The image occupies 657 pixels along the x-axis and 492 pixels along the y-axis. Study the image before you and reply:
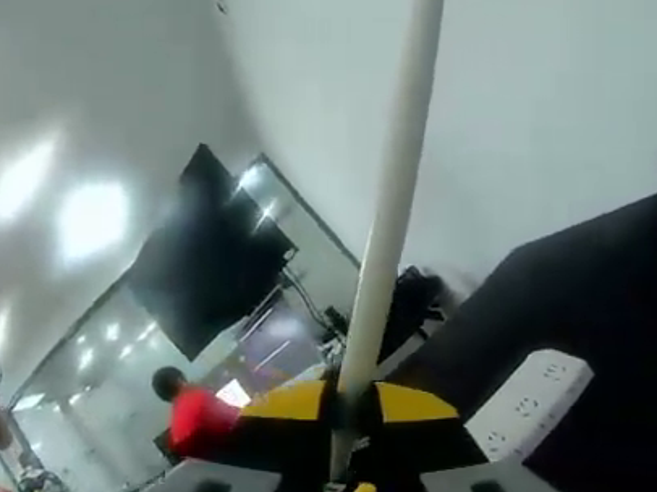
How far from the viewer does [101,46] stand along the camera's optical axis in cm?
118.8

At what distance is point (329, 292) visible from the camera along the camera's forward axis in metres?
2.933

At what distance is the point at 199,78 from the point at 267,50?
624 mm

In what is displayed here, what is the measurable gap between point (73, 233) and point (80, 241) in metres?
0.117

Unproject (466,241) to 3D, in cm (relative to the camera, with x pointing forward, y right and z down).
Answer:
(113.4, 48.6, -1.1)

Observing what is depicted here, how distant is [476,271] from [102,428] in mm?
4351

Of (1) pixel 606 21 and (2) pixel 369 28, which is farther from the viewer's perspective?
(2) pixel 369 28

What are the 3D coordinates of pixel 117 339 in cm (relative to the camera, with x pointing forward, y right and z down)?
(296.8, -220.0, 98.3)

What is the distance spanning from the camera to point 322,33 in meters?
0.962

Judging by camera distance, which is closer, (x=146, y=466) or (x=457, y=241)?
(x=457, y=241)

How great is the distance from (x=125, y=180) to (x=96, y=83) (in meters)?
0.801

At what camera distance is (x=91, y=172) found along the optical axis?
1748mm

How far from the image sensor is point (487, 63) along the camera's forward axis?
1.854ft

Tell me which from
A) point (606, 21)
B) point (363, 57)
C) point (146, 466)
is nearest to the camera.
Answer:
point (606, 21)

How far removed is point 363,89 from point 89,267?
2623 millimetres

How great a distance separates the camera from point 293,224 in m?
2.986

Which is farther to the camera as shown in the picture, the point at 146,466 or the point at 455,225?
the point at 146,466

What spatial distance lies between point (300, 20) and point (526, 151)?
0.877 m

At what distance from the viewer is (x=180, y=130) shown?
2012 mm

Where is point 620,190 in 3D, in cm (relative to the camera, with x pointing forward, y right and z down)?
(46.9, 55.7, -10.0)

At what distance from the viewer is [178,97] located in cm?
179.1

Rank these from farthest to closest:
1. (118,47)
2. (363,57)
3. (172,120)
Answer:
(172,120)
(118,47)
(363,57)

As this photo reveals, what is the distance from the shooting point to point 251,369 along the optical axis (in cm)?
252.5
